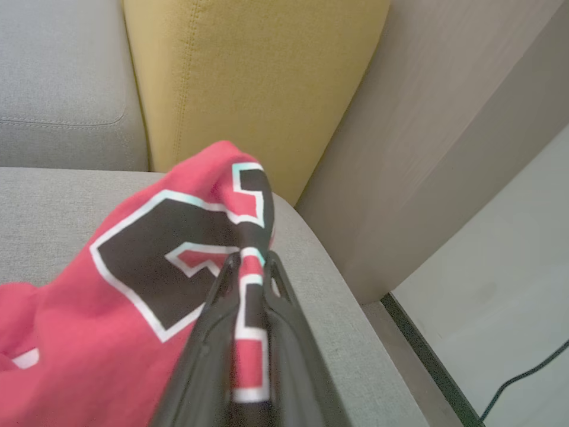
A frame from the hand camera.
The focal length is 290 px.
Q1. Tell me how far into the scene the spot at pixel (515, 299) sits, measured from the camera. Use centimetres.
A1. From where the picture was taken, the spot at pixel (515, 299) is about 59.3 centimetres away.

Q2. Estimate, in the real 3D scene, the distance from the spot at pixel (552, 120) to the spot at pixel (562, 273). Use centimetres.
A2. distance from the spot at pixel (552, 120) to the spot at pixel (562, 273) is roughly 26.5 centimetres

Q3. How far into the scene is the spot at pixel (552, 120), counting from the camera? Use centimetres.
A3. The distance from the camera to the spot at pixel (552, 120) comes out to 46.9 centimetres.

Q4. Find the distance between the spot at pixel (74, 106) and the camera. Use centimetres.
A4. The spot at pixel (74, 106) has a depth from the camera of 42.5 centimetres.

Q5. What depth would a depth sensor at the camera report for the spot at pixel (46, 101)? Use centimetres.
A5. The spot at pixel (46, 101) lies at roughly 40.4 centimetres from the camera.

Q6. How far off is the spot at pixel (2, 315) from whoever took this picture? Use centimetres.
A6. The spot at pixel (2, 315) lies at roughly 13.1 centimetres from the camera.

